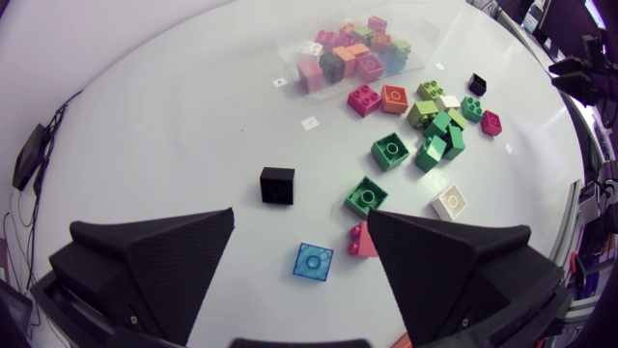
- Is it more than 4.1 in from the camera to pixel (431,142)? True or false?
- true
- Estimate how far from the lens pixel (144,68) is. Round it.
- 35 cm
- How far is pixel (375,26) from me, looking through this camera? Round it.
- 19 cm
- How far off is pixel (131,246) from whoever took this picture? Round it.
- 4 cm
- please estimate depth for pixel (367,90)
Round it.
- 26 cm
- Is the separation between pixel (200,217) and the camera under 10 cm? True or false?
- true
